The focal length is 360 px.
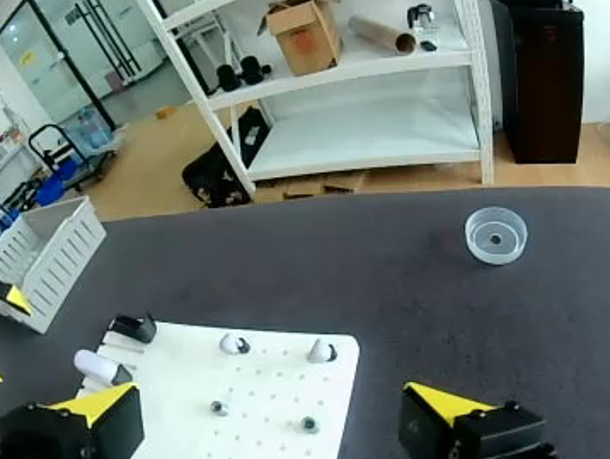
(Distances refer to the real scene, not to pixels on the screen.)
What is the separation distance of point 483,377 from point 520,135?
1.47m

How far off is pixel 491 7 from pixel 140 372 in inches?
70.02

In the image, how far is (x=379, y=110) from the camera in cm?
177.8

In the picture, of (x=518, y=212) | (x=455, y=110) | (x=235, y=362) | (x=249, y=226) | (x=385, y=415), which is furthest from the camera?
(x=455, y=110)

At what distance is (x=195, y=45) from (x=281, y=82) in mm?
2238

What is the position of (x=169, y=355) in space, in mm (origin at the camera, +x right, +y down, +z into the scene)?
(-135, 125, 326)

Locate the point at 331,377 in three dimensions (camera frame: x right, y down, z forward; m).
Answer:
(0.022, 0.114, 0.263)

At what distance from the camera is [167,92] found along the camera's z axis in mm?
3547

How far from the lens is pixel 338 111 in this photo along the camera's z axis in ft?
6.24

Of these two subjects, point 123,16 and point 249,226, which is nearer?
point 249,226

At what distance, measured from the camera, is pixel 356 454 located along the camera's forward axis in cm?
21.8

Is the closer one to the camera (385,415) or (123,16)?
(385,415)

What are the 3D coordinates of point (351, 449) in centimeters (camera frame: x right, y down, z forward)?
(3.6, 15.6, 22.2)

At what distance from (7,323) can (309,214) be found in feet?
1.99

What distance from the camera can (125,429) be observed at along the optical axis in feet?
0.27

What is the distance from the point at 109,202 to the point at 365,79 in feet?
6.84

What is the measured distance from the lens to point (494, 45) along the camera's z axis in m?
1.36

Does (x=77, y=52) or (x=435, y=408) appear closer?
(x=435, y=408)

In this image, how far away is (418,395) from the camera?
9.4 centimetres

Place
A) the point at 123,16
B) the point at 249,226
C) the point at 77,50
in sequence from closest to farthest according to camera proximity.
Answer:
the point at 249,226 < the point at 123,16 < the point at 77,50

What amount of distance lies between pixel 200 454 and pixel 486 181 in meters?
1.50

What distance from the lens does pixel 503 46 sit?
1240mm

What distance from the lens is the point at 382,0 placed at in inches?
54.03
